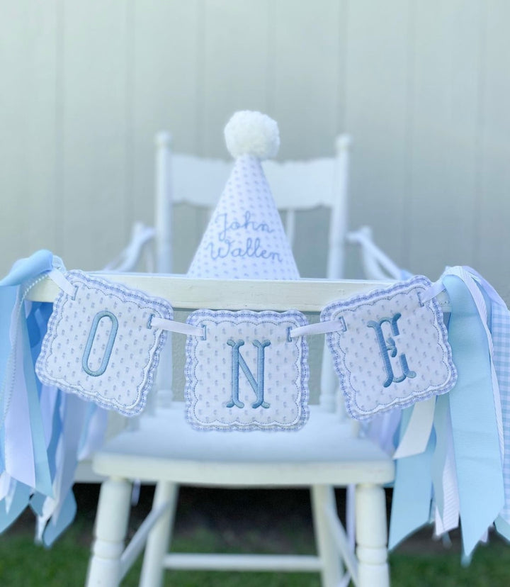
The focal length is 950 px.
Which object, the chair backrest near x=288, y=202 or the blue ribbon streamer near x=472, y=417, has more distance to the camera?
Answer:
The chair backrest
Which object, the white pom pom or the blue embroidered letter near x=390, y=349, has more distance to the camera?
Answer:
The white pom pom
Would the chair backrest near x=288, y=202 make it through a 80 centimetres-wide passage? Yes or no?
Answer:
Yes
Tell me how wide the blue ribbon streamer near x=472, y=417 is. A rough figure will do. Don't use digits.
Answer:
Four centimetres
